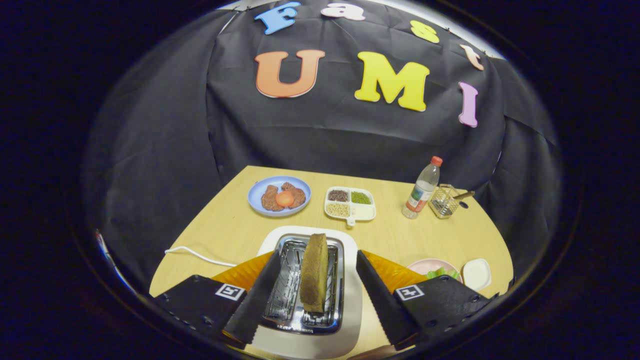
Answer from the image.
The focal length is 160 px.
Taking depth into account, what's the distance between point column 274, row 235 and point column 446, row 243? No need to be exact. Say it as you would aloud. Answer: Four hundred ninety-two millimetres
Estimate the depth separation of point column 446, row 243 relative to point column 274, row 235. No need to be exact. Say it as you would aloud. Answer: One hundred sixty-four millimetres
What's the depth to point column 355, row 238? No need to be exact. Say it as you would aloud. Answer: Three hundred ninety-one millimetres
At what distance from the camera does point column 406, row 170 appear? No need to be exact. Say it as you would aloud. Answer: Seven hundred eighty-one millimetres
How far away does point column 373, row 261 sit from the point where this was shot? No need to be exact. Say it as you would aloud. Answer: One hundred fourteen millimetres
